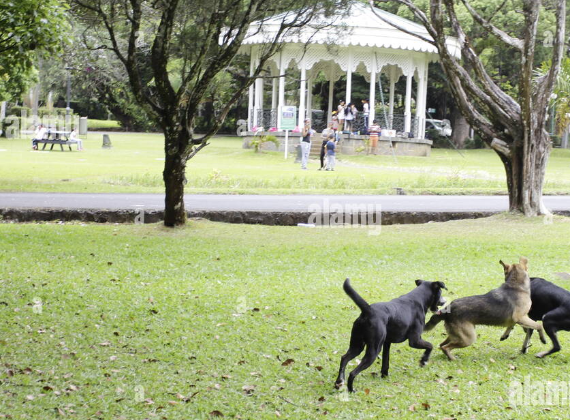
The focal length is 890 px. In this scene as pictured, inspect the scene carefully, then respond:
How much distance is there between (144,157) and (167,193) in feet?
63.5

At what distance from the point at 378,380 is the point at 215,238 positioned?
25.3ft

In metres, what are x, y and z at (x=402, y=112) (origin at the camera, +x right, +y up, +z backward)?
(7.14, 5.92, -54.11)

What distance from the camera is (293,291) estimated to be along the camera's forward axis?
10.1 m

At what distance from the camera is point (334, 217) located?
1728cm

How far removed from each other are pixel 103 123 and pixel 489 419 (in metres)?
56.8

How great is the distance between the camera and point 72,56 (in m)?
40.7

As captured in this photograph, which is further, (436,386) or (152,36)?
(152,36)

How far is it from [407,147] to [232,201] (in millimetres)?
20605

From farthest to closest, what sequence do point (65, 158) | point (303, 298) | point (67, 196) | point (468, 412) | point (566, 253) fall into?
point (65, 158) → point (67, 196) → point (566, 253) → point (303, 298) → point (468, 412)

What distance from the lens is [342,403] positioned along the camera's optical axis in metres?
6.14

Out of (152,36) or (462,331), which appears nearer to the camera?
(462,331)

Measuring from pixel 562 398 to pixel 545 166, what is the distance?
11232 mm

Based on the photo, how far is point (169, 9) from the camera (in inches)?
543

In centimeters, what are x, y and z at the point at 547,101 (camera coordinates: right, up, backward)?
(478, 199, -1615)

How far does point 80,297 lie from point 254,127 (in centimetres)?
3199

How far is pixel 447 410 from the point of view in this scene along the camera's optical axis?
600 cm

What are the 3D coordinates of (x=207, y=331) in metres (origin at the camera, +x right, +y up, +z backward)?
(-0.70, -1.10, -8.13)

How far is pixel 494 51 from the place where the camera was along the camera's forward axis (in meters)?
45.0

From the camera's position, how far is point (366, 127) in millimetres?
40513

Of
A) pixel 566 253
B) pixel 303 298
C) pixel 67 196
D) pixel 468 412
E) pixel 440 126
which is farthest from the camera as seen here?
pixel 440 126

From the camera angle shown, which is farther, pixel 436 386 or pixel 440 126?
pixel 440 126

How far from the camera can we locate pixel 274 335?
804cm
